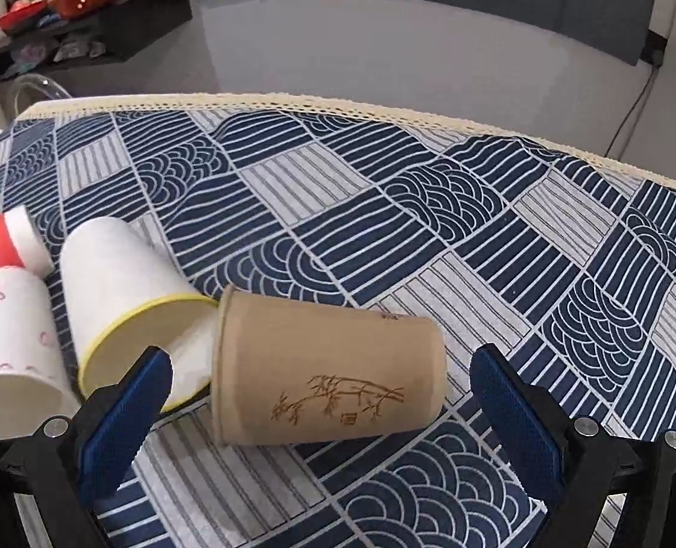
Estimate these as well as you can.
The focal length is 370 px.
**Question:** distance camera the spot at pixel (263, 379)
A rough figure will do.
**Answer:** 0.12 m.

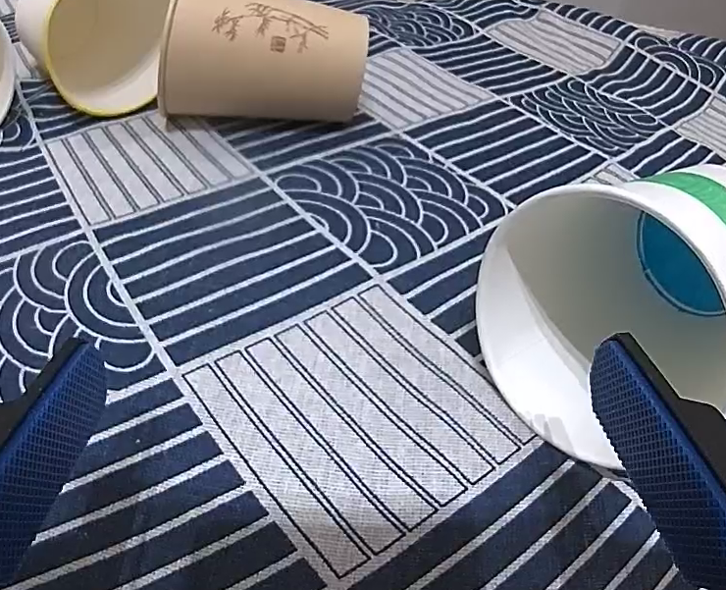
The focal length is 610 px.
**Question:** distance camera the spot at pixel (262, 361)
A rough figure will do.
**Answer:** 0.17 m.

